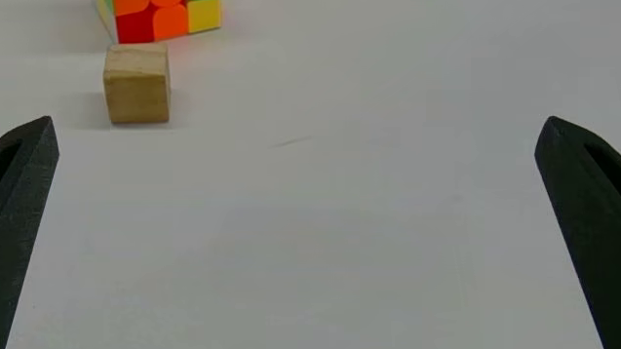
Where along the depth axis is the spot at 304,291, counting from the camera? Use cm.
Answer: 21 centimetres
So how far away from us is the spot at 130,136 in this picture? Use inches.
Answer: 10 inches
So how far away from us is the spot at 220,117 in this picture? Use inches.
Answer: 11 inches
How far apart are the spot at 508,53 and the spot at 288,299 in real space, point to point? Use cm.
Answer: 21 centimetres
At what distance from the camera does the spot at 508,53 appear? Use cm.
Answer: 35 centimetres
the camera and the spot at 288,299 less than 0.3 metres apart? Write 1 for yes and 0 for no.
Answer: 1
